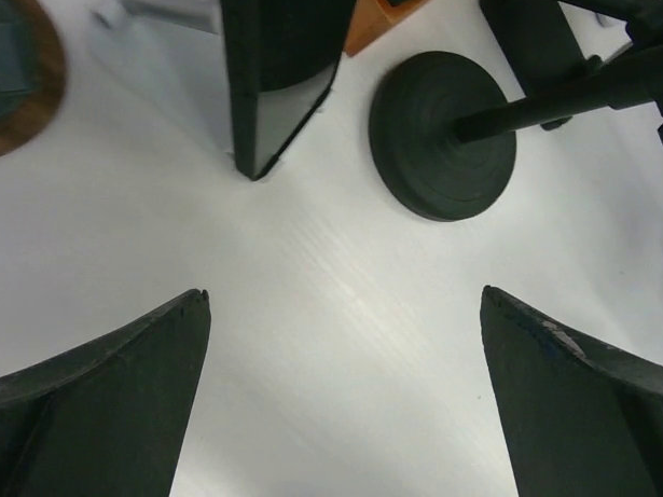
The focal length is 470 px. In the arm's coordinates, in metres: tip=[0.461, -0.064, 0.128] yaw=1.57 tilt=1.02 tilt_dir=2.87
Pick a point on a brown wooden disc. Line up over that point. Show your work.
Brown wooden disc: at (50, 79)
Where the gripper would land: (261, 290)
Error right in the picture ≈ -0.102 m
Error up in the picture ≈ 0.098 m
Picture right, in the arm's axes = (cos(yaw), sin(yaw)) = (cos(1.57), sin(1.57)) = (0.001, 1.000)
Picture up, in the arm's axes = (-sin(yaw), cos(yaw)) = (-1.000, 0.001)
Move = error right × picture right + error up × picture up = -0.102 × (0.001, 1.000) + 0.098 × (-1.000, 0.001) = (-0.098, -0.102) m
Goal = tip + move = (0.461, -0.064) + (-0.098, -0.102) = (0.363, -0.166) m
Length of the move = √((-0.098)² + (-0.102)²) = 0.141 m
Lined up already (within 0.02 m)? 0.141 ≥ 0.02, so no
